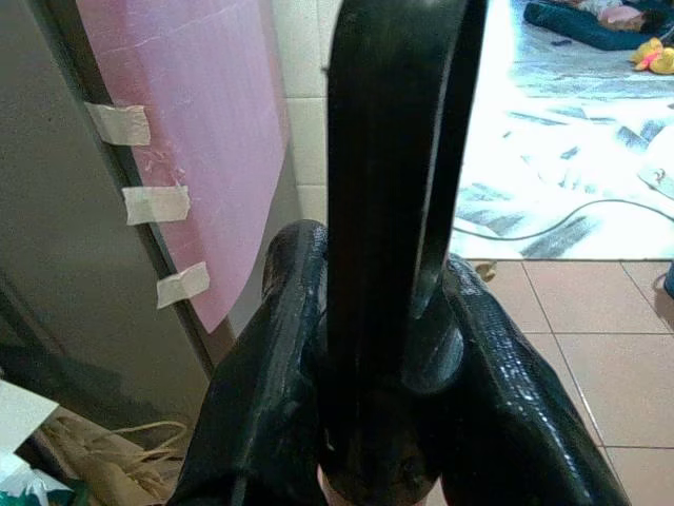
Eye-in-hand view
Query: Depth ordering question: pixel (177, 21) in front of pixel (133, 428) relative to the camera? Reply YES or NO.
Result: YES
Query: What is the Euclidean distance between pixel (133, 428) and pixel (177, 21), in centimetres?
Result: 64.3 cm
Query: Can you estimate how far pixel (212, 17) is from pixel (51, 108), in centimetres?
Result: 20.1 cm
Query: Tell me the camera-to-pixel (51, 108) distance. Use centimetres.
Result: 33.4 cm
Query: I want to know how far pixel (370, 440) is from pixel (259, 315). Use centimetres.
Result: 2.5 cm
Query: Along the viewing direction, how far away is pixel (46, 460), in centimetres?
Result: 58.2 cm
